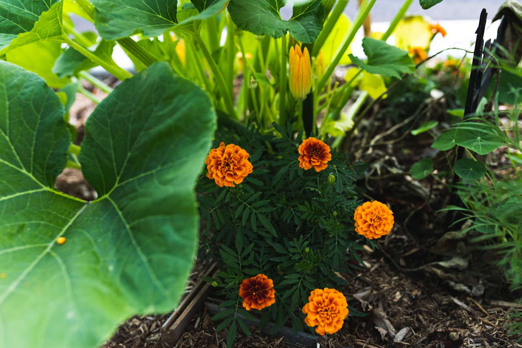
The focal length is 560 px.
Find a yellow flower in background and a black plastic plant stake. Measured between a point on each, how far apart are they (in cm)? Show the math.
Yellow flower in background: at (299, 72), depth ≈ 76.7 cm
Black plastic plant stake: at (471, 99), depth ≈ 75.8 cm
Gap across the image ≈ 23.4 cm
Depth gap = 76.7 − 75.8 = 0.9 cm
Total distance = √(gap across the image² + depth gap²) = √(23.4² + 0.9²) = 23.4 cm
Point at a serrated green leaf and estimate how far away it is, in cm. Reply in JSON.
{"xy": [384, 59], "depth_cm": 82.9}
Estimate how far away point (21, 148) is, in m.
0.67
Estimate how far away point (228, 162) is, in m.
0.68
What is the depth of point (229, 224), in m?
0.75
